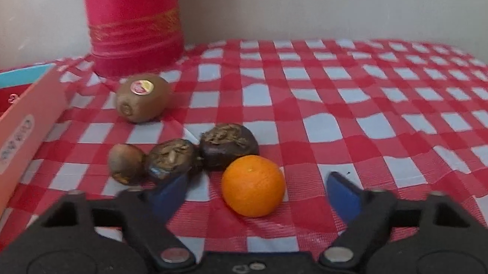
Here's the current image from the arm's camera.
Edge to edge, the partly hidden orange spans 1.5 in.
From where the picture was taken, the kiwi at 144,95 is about 9.3 in away.
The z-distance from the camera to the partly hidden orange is 5.9 in.
